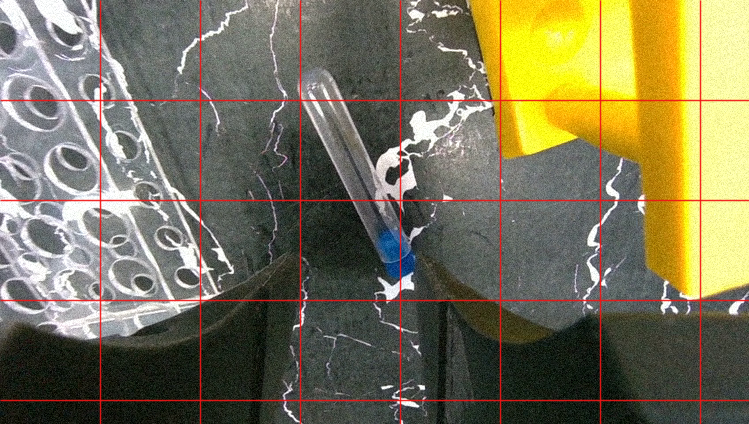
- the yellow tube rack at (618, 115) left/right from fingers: right 6.6 cm
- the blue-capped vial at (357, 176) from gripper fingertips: 3.3 cm
